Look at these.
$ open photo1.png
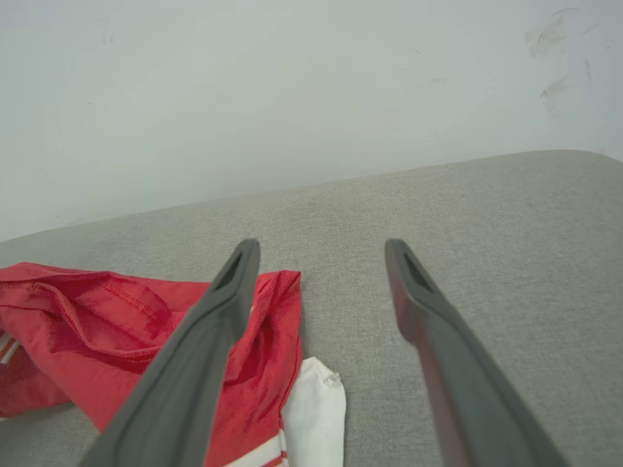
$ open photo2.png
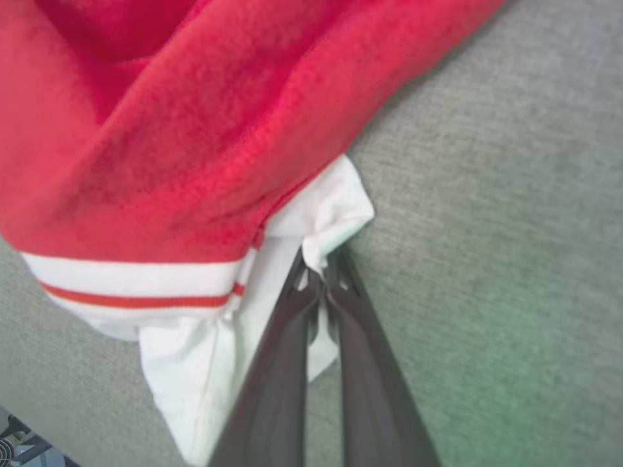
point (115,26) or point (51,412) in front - Point (115,26)
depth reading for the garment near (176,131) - 2.9 inches
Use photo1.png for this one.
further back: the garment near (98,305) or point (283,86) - Point (283,86)
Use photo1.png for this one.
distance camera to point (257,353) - 9.0 inches
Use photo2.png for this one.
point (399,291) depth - 3.6 inches
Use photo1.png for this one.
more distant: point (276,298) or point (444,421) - Point (276,298)
